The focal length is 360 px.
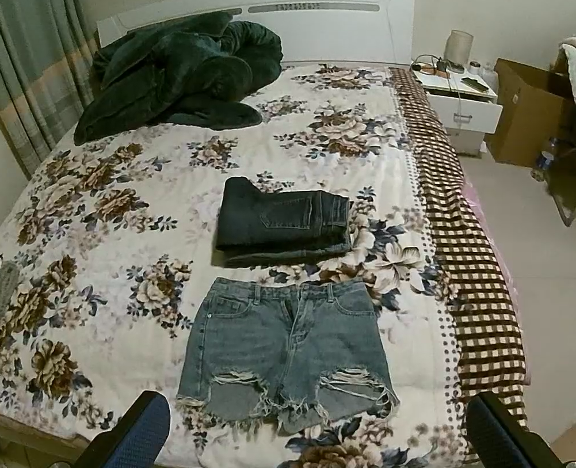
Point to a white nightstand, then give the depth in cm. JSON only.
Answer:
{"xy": [464, 103], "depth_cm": 165.2}

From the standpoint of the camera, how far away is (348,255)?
88.8 cm

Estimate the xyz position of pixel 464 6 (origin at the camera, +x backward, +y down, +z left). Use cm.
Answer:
(-159.6, -141.0, -97.9)

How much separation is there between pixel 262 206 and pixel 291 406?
0.49 meters

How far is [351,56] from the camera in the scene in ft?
6.17

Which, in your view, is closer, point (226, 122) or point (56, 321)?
point (56, 321)

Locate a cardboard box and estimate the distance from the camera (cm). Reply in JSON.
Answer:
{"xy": [527, 114], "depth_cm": 165.3}

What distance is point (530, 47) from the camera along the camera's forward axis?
1680 mm

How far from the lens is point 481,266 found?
2.733 feet

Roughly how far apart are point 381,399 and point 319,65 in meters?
1.73

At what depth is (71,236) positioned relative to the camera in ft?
3.41

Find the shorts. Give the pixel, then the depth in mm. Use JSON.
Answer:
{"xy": [286, 353], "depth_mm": 729}

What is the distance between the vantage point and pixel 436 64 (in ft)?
5.99

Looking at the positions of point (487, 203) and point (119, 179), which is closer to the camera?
point (119, 179)

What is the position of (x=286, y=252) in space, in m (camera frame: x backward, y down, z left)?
(-0.873, 0.046, 0.004)

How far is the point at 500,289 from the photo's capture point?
0.78m

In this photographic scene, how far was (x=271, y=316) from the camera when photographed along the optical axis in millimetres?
790

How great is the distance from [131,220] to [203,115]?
581 millimetres

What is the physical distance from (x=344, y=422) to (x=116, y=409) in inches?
20.69
